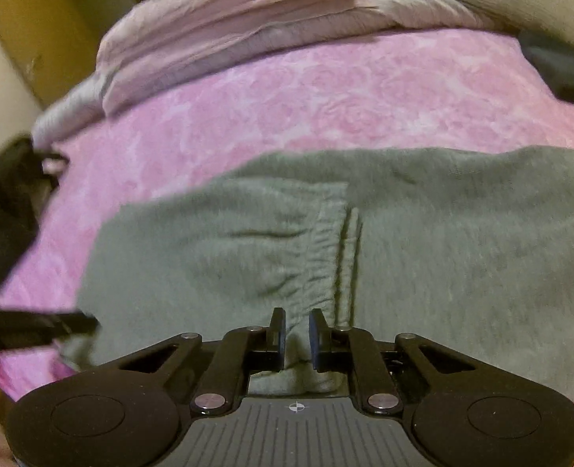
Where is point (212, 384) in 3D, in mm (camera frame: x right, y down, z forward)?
(-18, 35, 62)

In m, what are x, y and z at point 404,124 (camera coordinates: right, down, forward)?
(0.141, -0.132, 0.322)

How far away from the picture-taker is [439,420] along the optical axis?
0.148 ft

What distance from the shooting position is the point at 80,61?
4.984ft

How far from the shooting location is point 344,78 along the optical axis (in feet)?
1.423

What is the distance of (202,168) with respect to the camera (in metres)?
0.383

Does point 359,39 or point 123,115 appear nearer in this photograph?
point 359,39

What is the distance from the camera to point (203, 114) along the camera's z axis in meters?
0.494

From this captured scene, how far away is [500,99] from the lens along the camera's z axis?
30.7 centimetres

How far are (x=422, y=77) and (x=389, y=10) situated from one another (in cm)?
27.3

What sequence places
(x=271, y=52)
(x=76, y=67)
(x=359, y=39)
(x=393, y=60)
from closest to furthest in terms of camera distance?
(x=393, y=60) < (x=359, y=39) < (x=271, y=52) < (x=76, y=67)

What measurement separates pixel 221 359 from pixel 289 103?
420mm

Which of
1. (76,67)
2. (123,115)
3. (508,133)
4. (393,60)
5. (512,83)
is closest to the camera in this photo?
(508,133)

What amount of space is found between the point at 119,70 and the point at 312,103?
0.619 m

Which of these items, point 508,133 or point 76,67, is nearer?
point 508,133

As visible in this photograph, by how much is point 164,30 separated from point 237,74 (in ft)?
0.823

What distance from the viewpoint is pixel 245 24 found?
54.9 cm

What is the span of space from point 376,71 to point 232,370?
0.499 meters

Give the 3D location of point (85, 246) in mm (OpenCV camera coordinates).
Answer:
(-286, 17, 352)

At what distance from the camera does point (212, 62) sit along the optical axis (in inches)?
24.34

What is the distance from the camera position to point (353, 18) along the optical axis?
0.514 m

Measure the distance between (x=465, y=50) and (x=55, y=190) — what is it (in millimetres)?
985

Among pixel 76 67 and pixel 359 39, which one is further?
pixel 76 67
